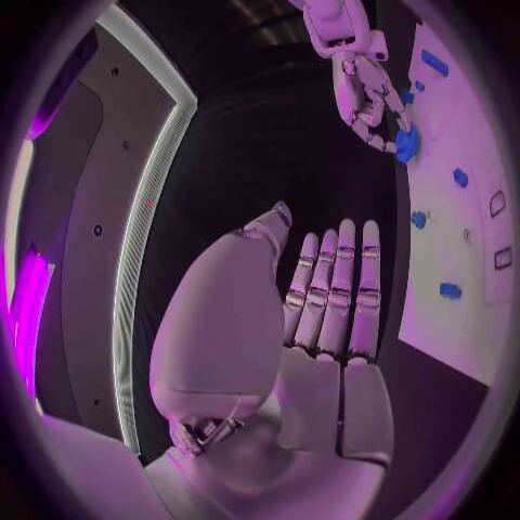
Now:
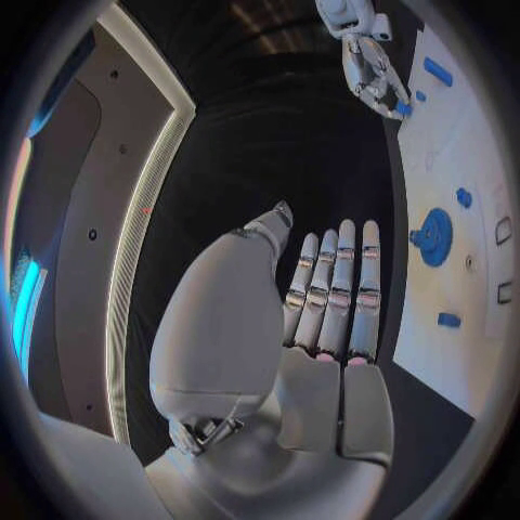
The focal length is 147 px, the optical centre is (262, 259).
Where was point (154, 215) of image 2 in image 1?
[158, 209]
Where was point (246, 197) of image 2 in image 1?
[251, 189]
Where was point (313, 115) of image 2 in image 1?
[316, 106]
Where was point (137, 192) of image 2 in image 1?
[140, 187]
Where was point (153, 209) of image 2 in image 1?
[157, 204]
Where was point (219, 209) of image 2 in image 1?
[224, 201]
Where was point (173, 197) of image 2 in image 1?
[178, 191]
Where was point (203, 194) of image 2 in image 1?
[207, 187]
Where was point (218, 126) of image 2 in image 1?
[220, 119]
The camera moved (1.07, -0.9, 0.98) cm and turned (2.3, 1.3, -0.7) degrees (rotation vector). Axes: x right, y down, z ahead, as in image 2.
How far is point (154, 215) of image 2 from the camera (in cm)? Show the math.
Same point in image 1: (158, 209)
Lens distortion: too large to triangulate
Depth by eye ≈ 105.6 cm
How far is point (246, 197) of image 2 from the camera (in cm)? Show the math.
Same point in image 1: (251, 189)
Lens distortion: too large to triangulate
Depth by eye ≈ 74.5 cm
